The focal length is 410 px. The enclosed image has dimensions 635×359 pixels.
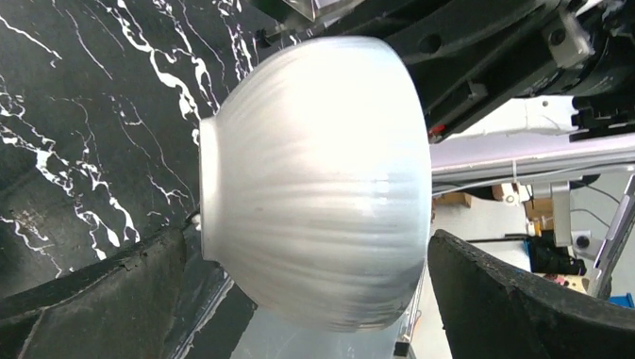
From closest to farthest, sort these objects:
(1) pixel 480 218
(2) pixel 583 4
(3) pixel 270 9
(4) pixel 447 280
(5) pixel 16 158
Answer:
(4) pixel 447 280 → (2) pixel 583 4 → (5) pixel 16 158 → (3) pixel 270 9 → (1) pixel 480 218

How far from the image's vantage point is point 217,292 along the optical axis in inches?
15.12

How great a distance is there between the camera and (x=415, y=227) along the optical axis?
12.0cm

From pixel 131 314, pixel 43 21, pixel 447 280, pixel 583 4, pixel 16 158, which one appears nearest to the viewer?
pixel 131 314

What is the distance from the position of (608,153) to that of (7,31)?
0.789 metres

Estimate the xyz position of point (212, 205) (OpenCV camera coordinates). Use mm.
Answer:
(-35, 9, 135)

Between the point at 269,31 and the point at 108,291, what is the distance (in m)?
0.474

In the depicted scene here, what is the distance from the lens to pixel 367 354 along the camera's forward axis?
26.43 inches

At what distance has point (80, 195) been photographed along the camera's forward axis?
0.279 m

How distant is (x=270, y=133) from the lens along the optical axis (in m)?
0.124

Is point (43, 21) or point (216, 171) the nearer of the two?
point (216, 171)

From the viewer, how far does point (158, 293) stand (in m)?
0.119

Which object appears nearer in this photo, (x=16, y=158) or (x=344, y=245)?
(x=344, y=245)

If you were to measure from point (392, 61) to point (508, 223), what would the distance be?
3303 mm

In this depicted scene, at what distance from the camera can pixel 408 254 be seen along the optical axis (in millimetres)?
121

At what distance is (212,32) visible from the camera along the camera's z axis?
0.425 meters

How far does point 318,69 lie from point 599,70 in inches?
6.55

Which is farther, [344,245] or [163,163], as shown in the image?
[163,163]

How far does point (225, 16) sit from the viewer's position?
1.470ft

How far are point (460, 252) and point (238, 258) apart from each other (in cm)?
7.0

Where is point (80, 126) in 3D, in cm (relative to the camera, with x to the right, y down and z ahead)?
(-16.8, -3.7, 28.5)

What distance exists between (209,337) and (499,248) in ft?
9.818

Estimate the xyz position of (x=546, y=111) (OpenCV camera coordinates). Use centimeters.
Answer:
(25.9, -7.7, 46.1)
